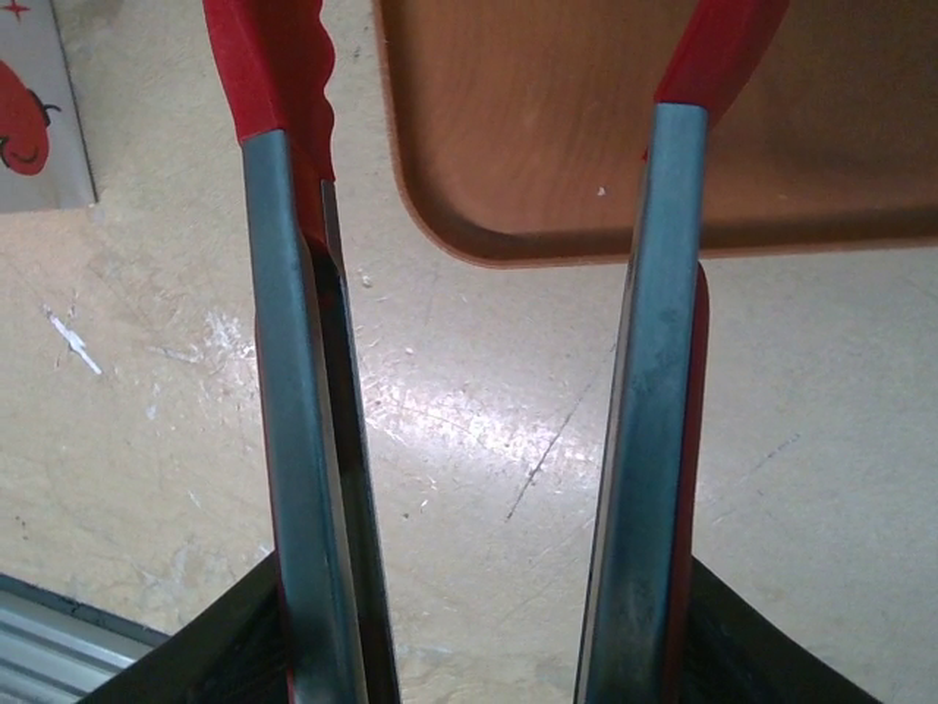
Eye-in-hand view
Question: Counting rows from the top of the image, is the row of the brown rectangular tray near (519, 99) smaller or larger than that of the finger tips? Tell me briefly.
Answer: The row number is smaller for the brown rectangular tray near (519, 99).

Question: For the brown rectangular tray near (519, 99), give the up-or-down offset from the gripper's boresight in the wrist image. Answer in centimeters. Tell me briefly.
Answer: Target offset 5.9 centimetres up.

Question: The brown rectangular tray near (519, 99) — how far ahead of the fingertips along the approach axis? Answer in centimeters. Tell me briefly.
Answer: About 12.3 centimetres along the axis.

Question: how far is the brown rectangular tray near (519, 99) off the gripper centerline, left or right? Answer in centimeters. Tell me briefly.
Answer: About 1.2 centimetres right.

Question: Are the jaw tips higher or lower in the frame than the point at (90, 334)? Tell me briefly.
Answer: In the frame, the jaw tips appear lower than the point at (90, 334).

